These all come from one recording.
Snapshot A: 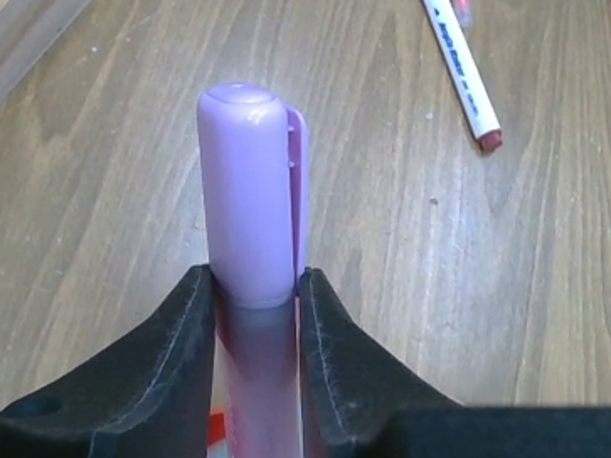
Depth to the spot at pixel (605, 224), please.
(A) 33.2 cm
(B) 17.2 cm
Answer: A
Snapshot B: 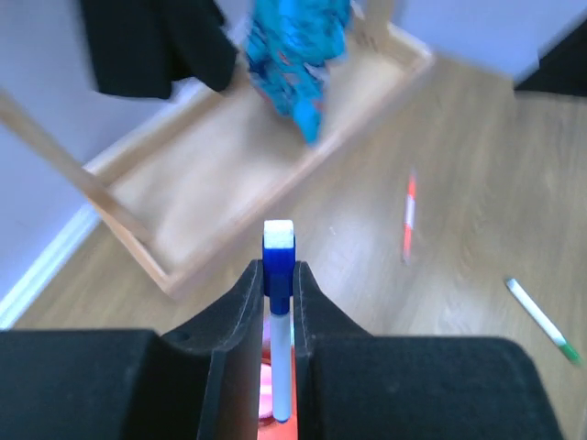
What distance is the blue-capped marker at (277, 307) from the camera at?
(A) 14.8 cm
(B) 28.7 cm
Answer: A
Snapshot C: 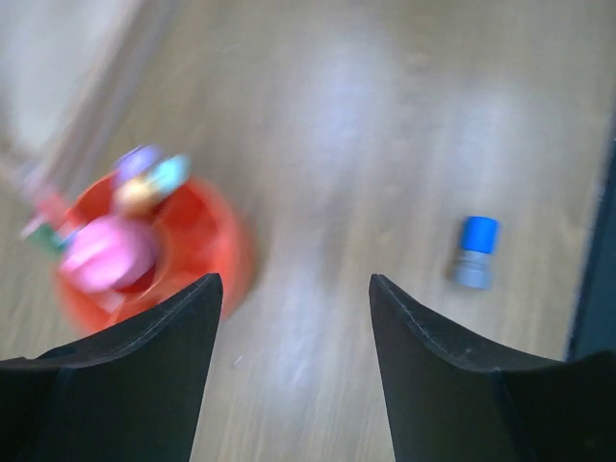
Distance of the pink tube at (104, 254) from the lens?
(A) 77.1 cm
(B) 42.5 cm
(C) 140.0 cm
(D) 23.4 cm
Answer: D
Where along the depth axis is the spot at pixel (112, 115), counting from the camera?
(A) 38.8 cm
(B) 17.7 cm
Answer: A
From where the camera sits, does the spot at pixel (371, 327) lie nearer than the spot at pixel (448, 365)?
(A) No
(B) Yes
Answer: A
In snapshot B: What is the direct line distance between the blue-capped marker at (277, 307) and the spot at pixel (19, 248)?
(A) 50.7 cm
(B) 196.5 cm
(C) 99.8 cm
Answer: A
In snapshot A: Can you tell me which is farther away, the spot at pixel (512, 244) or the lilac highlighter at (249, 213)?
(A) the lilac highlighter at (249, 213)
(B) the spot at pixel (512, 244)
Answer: B
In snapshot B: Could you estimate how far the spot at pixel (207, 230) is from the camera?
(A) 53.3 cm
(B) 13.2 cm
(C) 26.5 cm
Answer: A
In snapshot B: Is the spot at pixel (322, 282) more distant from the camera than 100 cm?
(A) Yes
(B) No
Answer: B
